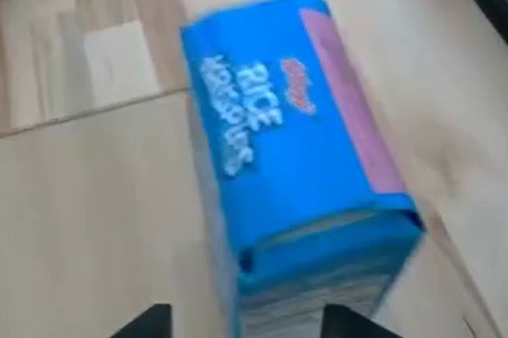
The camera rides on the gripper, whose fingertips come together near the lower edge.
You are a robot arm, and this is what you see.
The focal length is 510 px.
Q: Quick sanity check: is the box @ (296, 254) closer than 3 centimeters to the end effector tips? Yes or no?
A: yes
